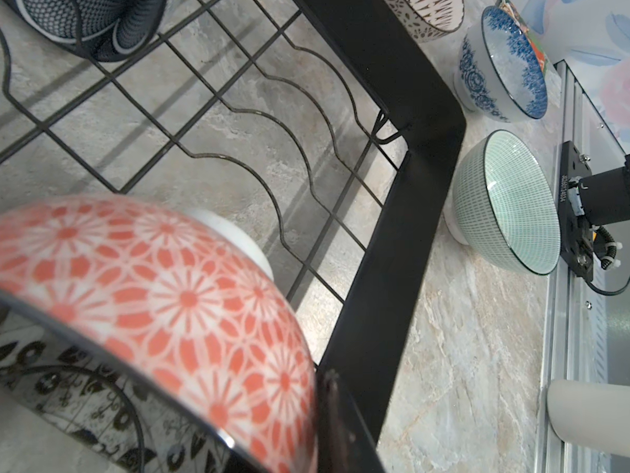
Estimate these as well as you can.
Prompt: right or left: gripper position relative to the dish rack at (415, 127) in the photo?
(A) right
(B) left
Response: B

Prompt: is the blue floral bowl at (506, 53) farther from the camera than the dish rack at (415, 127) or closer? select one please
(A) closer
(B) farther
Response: B

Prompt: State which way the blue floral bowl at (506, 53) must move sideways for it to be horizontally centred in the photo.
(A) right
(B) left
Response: B

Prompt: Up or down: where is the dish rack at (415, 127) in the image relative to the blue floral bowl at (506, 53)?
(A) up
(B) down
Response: B

